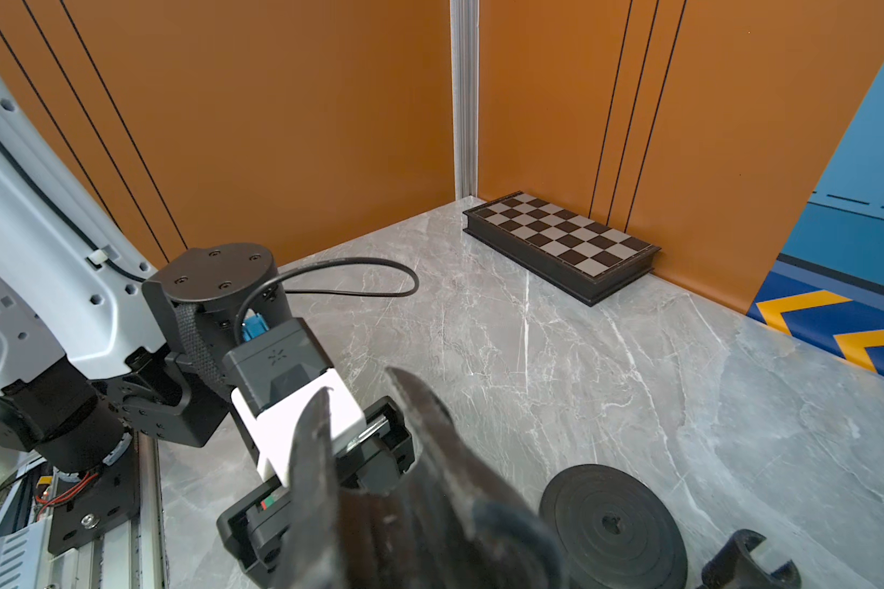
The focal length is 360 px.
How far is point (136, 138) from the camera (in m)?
0.54
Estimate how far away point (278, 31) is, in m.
0.58
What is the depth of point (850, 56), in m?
0.36
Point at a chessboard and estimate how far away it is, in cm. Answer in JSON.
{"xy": [582, 254], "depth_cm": 57.7}
